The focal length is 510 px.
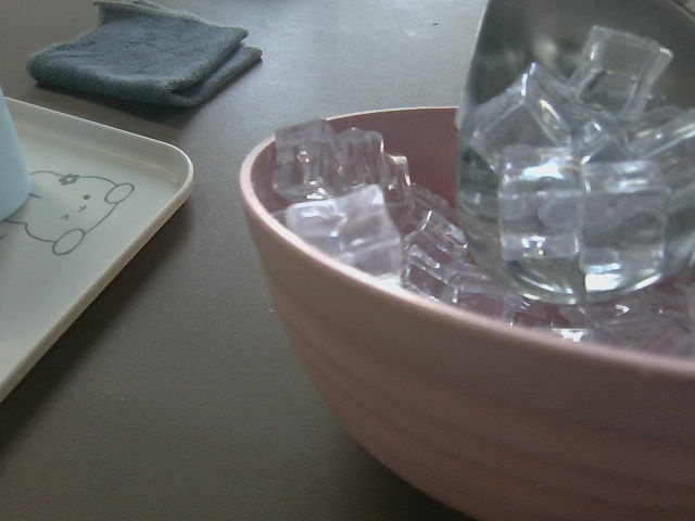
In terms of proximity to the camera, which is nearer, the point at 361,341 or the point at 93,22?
the point at 361,341

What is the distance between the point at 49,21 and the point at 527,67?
16.42 inches

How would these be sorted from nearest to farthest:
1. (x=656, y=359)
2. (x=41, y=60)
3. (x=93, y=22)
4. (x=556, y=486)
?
1. (x=656, y=359)
2. (x=556, y=486)
3. (x=41, y=60)
4. (x=93, y=22)

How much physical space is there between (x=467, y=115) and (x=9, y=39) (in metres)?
0.398

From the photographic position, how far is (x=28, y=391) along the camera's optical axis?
0.208 metres

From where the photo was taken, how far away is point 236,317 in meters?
0.237

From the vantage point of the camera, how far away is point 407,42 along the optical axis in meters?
0.432

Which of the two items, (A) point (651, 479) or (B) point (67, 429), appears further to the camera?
(B) point (67, 429)

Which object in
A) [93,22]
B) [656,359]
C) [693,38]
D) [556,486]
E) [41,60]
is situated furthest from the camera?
[93,22]

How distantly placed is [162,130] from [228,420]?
0.687ft

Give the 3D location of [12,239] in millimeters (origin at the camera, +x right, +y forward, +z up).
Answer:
(-174, 260, 13)

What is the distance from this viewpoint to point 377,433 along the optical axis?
0.407 feet

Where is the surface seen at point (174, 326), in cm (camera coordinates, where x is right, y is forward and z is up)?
(-8.0, 23.2, -2.9)

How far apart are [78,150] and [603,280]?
29.8 cm

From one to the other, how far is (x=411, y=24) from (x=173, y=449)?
409 mm

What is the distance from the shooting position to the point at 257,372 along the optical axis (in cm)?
21.9

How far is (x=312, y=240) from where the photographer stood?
166 mm

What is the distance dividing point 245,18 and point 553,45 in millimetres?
333

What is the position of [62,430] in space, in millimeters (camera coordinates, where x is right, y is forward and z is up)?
(-112, 198, -66)

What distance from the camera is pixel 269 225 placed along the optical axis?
0.116m

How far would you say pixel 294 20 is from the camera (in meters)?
0.450

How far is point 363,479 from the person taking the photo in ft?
0.630

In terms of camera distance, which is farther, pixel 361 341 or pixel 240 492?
pixel 240 492
